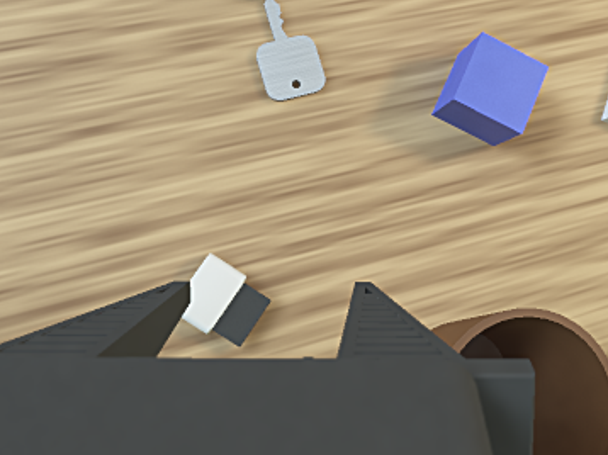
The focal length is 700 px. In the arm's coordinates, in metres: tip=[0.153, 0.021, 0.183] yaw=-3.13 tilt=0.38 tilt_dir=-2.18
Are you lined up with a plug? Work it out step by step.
Plug: pixel (223, 301)
Going straight down, the gripper lands at: (254, 279)
Gap right in the image ≈ -0.013 m
Gap up in the image ≈ -0.008 m
Image right, in the arm's axes = (cos(yaw), sin(yaw)) = (cos(-3.13), sin(-3.13)) = (-1.000, -0.012)
Image up, in the arm's axes = (-sin(yaw), cos(yaw)) = (0.012, -1.000)
Move = gap right × image right + gap up × image up = -0.013 × (-1.000, -0.012) + (-0.008) × (0.012, -1.000) = (0.013, 0.008) m
Goal = tip + move = (0.153, 0.021) + (0.013, 0.008) = (0.166, 0.029) m
Length of the move = √(0.013² + 0.008²) = 0.015 m
Lined up (within 0.02 m)? 0.015 < 0.02, so yes
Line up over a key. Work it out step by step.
Key: pixel (287, 61)
Going straight down, the gripper lands at: (254, 279)
Gap right in the image ≈ 0.010 m
Gap up in the image ≈ 0.097 m
Image right, in the arm's axes = (cos(yaw), sin(yaw)) = (cos(-3.13), sin(-3.13)) = (-1.000, -0.012)
Image up, in the arm's axes = (-sin(yaw), cos(yaw)) = (0.012, -1.000)
Move = gap right × image right + gap up × image up = 0.010 × (-1.000, -0.012) + 0.097 × (0.012, -1.000) = (-0.009, -0.097) m
Goal = tip + move = (0.153, 0.021) + (-0.009, -0.097) = (0.144, -0.076) m
Length of the move = √((-0.009)² + (-0.097)²) = 0.097 m
Lined up already (within 0.02 m)? 0.097 ≥ 0.02, so no
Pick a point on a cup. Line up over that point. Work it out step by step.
Cup: pixel (562, 404)
Going straight down, the gripper lands at: (254, 279)
Gap right in the image ≈ 0.117 m
Gap up in the image ≈ -0.046 m
Image right, in the arm's axes = (cos(yaw), sin(yaw)) = (cos(-3.13), sin(-3.13)) = (-1.000, -0.012)
Image up, in the arm's axes = (-sin(yaw), cos(yaw)) = (0.012, -1.000)
Move = gap right × image right + gap up × image up = 0.117 × (-1.000, -0.012) + (-0.046) × (0.012, -1.000) = (-0.118, 0.045) m
Goal = tip + move = (0.153, 0.021) + (-0.118, 0.045) = (0.035, 0.066) m
Length of the move = √((-0.118)² + 0.045²) = 0.126 m
Lined up already (within 0.02 m)? 0.126 ≥ 0.02, so no
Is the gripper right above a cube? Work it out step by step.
Cube: pixel (489, 90)
Going straight down, the gripper lands at: (254, 279)
Gap right in the image ≈ 0.095 m
Gap up in the image ≈ 0.081 m
Image right, in the arm's axes = (cos(yaw), sin(yaw)) = (cos(-3.13), sin(-3.13)) = (-1.000, -0.012)
Image up, in the arm's axes = (-sin(yaw), cos(yaw)) = (0.012, -1.000)
Move = gap right × image right + gap up × image up = 0.095 × (-1.000, -0.012) + 0.081 × (0.012, -1.000) = (-0.094, -0.082) m
Goal = tip + move = (0.153, 0.021) + (-0.094, -0.082) = (0.059, -0.061) m
Length of the move = √((-0.094)² + (-0.082)²) = 0.125 m
Lined up (within 0.02 m)? 0.125 ≥ 0.02, so no
